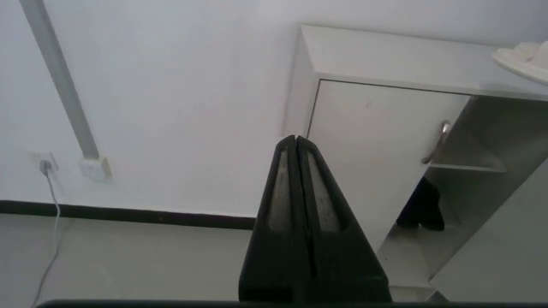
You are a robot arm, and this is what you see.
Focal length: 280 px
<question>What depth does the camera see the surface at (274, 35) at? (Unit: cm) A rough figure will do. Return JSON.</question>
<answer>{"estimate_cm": 59}</answer>
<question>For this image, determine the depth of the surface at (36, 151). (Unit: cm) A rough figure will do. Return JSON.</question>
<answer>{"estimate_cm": 79}</answer>
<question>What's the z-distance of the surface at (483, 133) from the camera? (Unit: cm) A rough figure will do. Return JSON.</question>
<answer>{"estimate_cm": 67}</answer>
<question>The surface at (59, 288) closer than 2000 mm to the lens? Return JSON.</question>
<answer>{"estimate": true}</answer>
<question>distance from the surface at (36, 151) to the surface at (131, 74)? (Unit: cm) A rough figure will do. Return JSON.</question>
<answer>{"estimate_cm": 41}</answer>
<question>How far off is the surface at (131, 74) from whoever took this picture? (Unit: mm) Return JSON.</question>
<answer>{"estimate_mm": 645}</answer>
